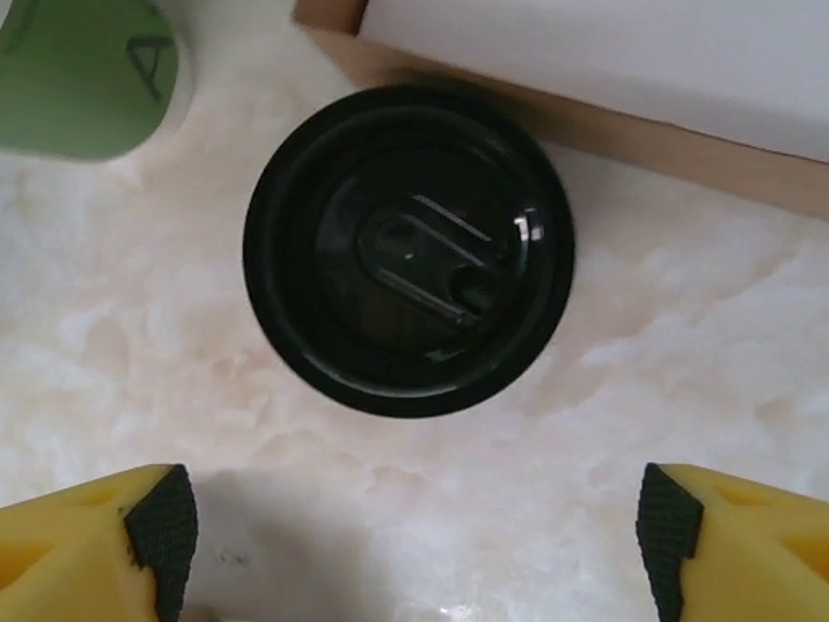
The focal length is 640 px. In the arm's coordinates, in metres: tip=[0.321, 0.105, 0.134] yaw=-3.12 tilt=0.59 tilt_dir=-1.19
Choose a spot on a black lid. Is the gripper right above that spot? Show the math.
Black lid: pixel (411, 254)
Where the gripper would land: (487, 411)
Gap right in the picture ~ -0.025 m
Gap up in the picture ~ 0.046 m
Picture right, in the arm's axes = (cos(yaw), sin(yaw)) = (cos(-3.12), sin(-3.12)) = (-1.000, -0.022)
Picture up, in the arm's axes = (-sin(yaw), cos(yaw)) = (0.022, -1.000)
Move = gap right * picture right + gap up * picture up = -0.025 * (-1.000, -0.022) + 0.046 * (0.022, -1.000) = (0.026, -0.045) m
New position = tip + move = (0.321, 0.105) + (0.026, -0.045) = (0.347, 0.060) m
Length of the move = sqrt(0.026**2 + (-0.045)**2) = 0.052 m
Lined up (within 0.02 m)? 0.052 >= 0.02, so no
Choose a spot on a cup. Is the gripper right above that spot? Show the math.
Cup: pixel (31, 51)
Where the gripper would land: (487, 411)
Gap right in the picture ~ -0.108 m
Gap up in the picture ~ 0.094 m
Picture right, in the arm's axes = (cos(yaw), sin(yaw)) = (cos(-3.12), sin(-3.12)) = (-1.000, -0.022)
Picture up, in the arm's axes = (-sin(yaw), cos(yaw)) = (0.022, -1.000)
Move = gap right * picture right + gap up * picture up = -0.108 * (-1.000, -0.022) + 0.094 * (0.022, -1.000) = (0.110, -0.092) m
New position = tip + move = (0.321, 0.105) + (0.110, -0.092) = (0.431, 0.013) m
Length of the move = sqrt(0.110**2 + (-0.092)**2) = 0.143 m
Lined up (within 0.02 m)? 0.143 >= 0.02, so no
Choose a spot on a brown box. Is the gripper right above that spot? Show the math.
Brown box: pixel (807, 186)
Where the gripper would land: (487, 411)
Gap right in the picture ~ 0.085 m
Gap up in the picture ~ 0.059 m
Picture right, in the arm's axes = (cos(yaw), sin(yaw)) = (cos(-3.12), sin(-3.12)) = (-1.000, -0.022)
Picture up, in the arm's axes = (-sin(yaw), cos(yaw)) = (0.022, -1.000)
Move = gap right * picture right + gap up * picture up = 0.085 * (-1.000, -0.022) + 0.059 * (0.022, -1.000) = (-0.084, -0.061) m
New position = tip + move = (0.321, 0.105) + (-0.084, -0.061) = (0.237, 0.044) m
Length of the move = sqrt((-0.084)**2 + (-0.061)**2) = 0.104 m
Lined up (within 0.02 m)? 0.104 >= 0.02, so no
